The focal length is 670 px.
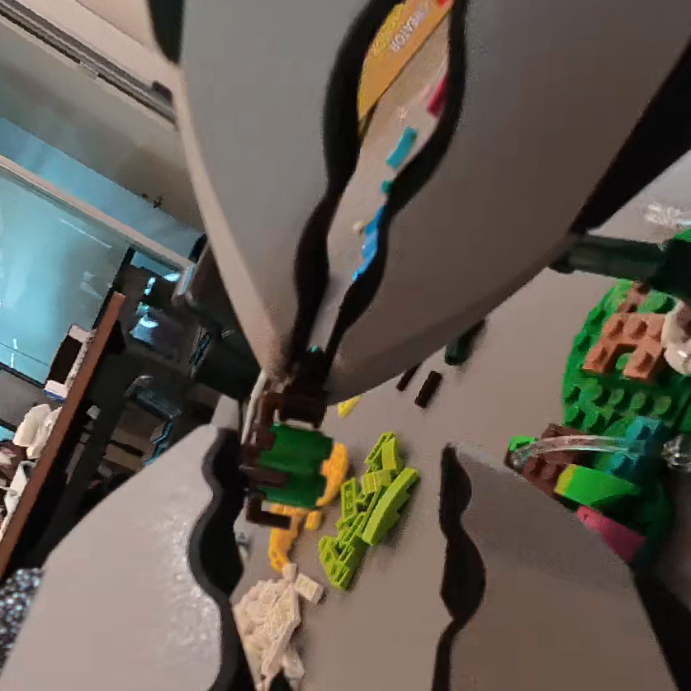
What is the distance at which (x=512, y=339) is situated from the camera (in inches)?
9.62

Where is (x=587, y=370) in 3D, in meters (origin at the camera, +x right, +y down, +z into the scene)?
(0.063, 0.008, 0.178)

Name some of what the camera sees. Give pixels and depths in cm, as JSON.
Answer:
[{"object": "small green-and-brown brick assembly", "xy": [288, 460], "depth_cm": 12.0}]

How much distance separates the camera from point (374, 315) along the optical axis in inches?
4.40

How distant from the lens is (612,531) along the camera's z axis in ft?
0.46

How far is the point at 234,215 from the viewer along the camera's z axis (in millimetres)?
108

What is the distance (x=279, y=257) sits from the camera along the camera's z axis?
110 mm

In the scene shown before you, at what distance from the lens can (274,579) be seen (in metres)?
0.32

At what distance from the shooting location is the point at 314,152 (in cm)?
10.2

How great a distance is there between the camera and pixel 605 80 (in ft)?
0.30
